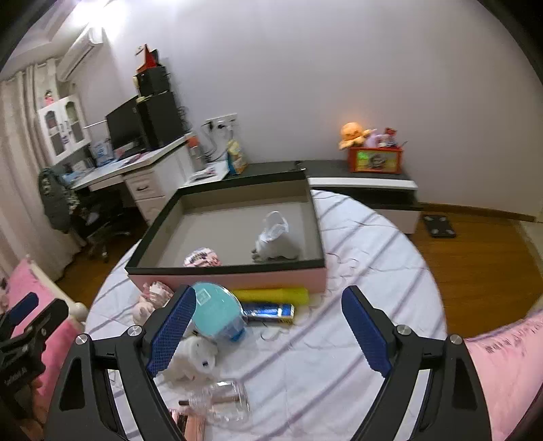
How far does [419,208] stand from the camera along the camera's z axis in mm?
979

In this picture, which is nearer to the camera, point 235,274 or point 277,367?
point 277,367

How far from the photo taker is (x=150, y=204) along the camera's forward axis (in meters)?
1.211

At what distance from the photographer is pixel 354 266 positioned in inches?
10.29

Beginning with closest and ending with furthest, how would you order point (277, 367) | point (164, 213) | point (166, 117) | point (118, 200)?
point (277, 367), point (164, 213), point (166, 117), point (118, 200)

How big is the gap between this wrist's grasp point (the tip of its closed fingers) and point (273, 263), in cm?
8.9

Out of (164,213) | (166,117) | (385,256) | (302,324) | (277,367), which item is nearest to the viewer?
(277,367)

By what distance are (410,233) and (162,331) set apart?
1508 mm

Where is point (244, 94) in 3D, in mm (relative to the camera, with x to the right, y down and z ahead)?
(-150, -900, 1142)

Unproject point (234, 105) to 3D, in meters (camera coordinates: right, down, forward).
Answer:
(-0.220, -0.849, 1.207)

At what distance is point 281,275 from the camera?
0.744 feet

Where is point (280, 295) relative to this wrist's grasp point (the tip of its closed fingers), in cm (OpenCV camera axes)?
(1.4, 3.5, 10.1)

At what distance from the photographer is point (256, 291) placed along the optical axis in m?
0.239

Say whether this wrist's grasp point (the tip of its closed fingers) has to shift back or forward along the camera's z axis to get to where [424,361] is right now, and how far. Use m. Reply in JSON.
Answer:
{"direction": "back", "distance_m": 0.078}

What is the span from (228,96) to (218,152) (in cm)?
43.4

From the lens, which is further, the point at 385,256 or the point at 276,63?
the point at 276,63

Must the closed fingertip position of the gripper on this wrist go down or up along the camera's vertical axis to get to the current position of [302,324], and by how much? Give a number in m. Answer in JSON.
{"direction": "down", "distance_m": 0.065}

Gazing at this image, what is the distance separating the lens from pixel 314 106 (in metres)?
1.113

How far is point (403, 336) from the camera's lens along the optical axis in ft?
0.202

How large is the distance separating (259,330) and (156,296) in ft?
0.451

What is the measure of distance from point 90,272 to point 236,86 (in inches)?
78.98

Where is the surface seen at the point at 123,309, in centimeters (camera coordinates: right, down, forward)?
(-22.8, 12.1, 25.8)

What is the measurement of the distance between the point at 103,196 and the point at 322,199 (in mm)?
1986

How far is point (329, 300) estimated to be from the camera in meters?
0.232

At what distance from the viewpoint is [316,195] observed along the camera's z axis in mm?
410

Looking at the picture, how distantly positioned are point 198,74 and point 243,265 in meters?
1.478

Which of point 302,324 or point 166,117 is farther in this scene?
point 166,117
